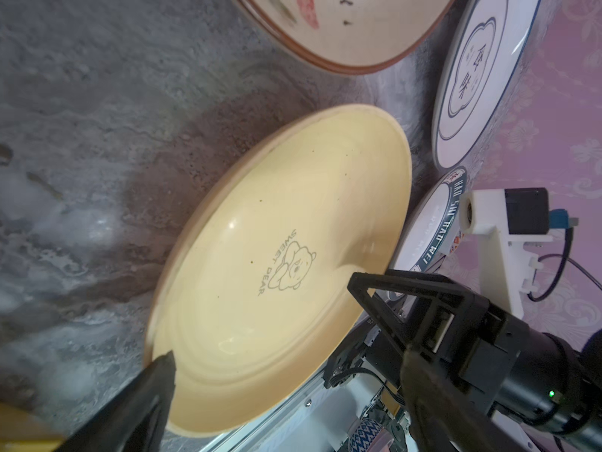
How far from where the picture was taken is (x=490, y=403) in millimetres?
162

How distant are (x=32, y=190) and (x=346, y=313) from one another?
0.236m

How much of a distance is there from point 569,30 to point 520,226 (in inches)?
17.84

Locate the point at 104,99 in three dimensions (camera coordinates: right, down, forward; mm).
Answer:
(-59, -36, 73)

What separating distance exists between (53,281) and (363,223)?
186 millimetres

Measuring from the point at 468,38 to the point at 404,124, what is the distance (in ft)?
0.277

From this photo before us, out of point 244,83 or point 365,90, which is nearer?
point 244,83

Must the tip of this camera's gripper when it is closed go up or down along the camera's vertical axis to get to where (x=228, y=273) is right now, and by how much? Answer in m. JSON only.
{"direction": "up", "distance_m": 0.026}

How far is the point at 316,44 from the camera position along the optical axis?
0.275 ft

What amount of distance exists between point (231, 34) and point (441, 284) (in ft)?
0.622

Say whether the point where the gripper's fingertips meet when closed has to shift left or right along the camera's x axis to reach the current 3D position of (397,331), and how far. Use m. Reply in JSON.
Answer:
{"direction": "right", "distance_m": 0.077}

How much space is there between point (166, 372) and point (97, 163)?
0.230 feet

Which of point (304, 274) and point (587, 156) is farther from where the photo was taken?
point (587, 156)

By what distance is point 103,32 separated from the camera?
0.067 m

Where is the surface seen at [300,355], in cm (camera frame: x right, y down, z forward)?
(-0.1, 10.6, 22.4)

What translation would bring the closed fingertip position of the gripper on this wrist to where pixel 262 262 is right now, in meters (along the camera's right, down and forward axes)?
(-0.017, -0.029, 0.054)

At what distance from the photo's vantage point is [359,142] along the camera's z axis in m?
0.149

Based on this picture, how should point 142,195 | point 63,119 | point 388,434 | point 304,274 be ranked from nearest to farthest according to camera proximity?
point 63,119, point 142,195, point 304,274, point 388,434

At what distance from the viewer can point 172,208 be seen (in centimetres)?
10.2

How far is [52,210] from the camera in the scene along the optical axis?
7.5 cm

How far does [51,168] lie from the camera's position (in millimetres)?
71

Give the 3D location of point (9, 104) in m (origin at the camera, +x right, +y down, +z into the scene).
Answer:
(-0.075, -0.029, 0.061)

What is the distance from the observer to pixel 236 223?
0.405 ft

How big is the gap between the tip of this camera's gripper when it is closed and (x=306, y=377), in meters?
0.148

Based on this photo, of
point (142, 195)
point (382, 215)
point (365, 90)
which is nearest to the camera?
point (142, 195)

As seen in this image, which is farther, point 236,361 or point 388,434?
point 388,434

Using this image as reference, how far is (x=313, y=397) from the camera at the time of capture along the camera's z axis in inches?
13.43
